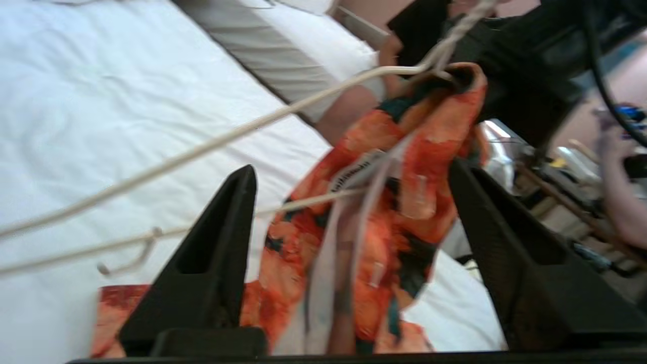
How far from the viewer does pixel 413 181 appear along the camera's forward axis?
0.202m

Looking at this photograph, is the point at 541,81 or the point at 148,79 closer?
the point at 541,81

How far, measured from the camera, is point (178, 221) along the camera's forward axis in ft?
1.306

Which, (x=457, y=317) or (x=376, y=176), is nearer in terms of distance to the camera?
(x=376, y=176)

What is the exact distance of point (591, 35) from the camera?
21.3cm

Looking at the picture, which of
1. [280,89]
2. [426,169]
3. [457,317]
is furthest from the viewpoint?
[280,89]

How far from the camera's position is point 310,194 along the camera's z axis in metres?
0.246

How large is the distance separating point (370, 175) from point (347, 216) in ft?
0.109

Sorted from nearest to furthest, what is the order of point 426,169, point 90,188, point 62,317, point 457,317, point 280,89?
point 426,169 < point 62,317 < point 90,188 < point 457,317 < point 280,89

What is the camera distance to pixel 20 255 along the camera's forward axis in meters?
0.285

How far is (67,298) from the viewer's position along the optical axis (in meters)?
0.279

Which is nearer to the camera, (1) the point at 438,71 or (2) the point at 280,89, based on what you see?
(1) the point at 438,71

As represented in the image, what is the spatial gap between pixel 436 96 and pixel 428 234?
9.1cm

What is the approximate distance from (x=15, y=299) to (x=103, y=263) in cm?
6.7

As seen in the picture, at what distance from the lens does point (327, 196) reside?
24.0cm

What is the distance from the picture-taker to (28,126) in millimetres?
390

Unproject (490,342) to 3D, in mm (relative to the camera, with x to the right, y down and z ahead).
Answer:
(281, 264, 545)

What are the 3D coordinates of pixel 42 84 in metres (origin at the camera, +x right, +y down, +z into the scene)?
(-0.400, -0.146, 0.458)

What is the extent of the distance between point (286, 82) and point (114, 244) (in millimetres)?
1179

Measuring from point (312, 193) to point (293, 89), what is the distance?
4.040 feet

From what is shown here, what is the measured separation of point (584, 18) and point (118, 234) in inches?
17.56

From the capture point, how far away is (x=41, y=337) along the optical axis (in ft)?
0.826

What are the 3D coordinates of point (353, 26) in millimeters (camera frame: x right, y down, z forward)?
(216, -1165, 2361)
